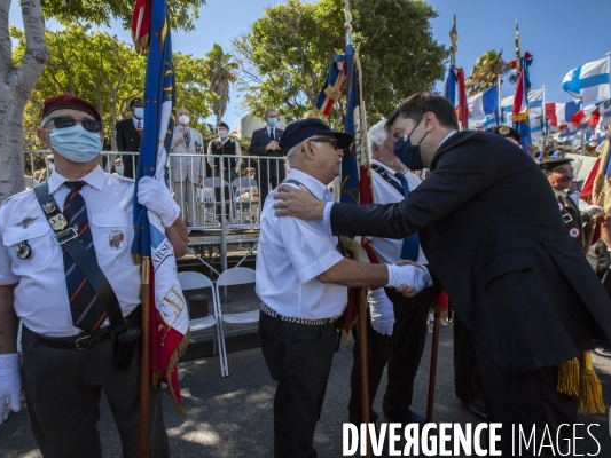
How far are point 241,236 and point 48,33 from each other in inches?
512

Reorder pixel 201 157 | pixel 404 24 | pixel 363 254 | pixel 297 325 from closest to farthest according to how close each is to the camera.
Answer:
pixel 297 325
pixel 363 254
pixel 201 157
pixel 404 24

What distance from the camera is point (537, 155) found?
29.6 ft

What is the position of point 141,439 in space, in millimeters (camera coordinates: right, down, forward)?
(-775, 994, 1907)

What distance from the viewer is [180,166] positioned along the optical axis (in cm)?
630

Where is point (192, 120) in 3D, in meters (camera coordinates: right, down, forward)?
(-5.82, -5.54, 20.72)

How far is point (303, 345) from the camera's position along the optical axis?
2111 mm

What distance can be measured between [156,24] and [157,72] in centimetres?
26

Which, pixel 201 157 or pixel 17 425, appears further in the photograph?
pixel 201 157

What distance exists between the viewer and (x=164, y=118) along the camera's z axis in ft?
7.25

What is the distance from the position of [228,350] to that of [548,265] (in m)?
4.05

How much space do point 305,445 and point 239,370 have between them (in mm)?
2282

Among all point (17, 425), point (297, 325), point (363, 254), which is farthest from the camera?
point (17, 425)

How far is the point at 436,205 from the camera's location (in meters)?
1.72

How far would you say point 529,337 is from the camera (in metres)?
1.56

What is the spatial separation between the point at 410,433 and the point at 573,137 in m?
19.4

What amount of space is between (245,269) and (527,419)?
3.91m

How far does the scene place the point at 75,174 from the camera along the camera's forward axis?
2015 millimetres

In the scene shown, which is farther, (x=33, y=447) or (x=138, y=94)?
(x=138, y=94)

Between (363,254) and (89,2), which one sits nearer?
(363,254)

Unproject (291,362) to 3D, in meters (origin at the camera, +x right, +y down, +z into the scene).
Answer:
(-0.07, 0.70, 2.13)

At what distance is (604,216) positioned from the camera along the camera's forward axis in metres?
4.58

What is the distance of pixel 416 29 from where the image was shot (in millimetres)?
15454
